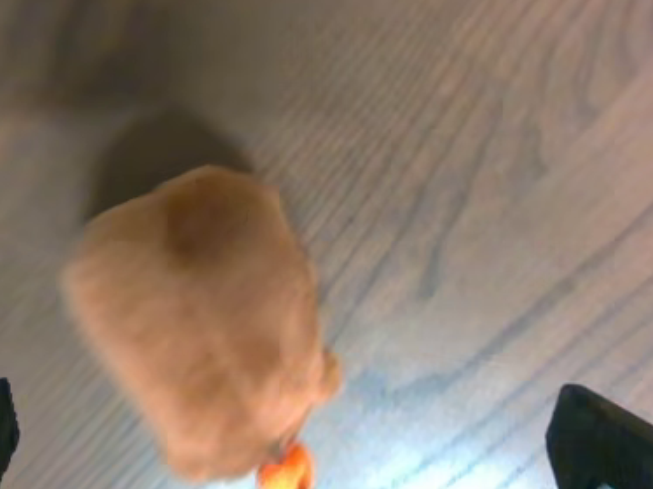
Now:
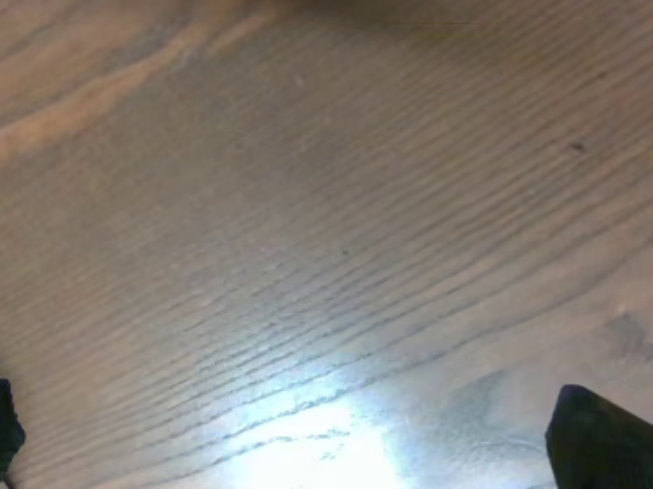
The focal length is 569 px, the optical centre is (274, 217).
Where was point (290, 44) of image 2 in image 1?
out of view
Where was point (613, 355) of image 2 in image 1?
[366, 412]
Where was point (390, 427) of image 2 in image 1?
out of view
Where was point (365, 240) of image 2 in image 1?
[108, 386]
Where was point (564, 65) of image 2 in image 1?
[230, 172]
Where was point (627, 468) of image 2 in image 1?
on the gripper
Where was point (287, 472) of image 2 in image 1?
out of view
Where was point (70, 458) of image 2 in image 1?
out of view
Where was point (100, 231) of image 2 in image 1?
out of view
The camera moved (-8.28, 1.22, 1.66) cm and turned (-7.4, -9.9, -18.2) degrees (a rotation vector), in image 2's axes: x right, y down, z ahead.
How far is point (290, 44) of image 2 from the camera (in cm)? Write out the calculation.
In image 1: out of view, so can't triangulate
Depth by eye ≈ 24.3 cm
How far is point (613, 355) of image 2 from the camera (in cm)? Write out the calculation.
In image 1: (366, 412)
Lens distortion: small
Without the rotation = (366, 412) rotated by (7.4, 9.9, 18.2) degrees = (408, 373)
Disparity in x = 408 - 613 = -205 px
Pixels from centre = 408 - 274 = 134 px
Depth = (focal length · move right - pixels from centre · move ahead) / disparity = (569 · (-8.28) - 134 · 1.66) / (-205) = (-4711.32 - 222.44) / (-205) = -4933.76 / (-205) = 24.1 cm
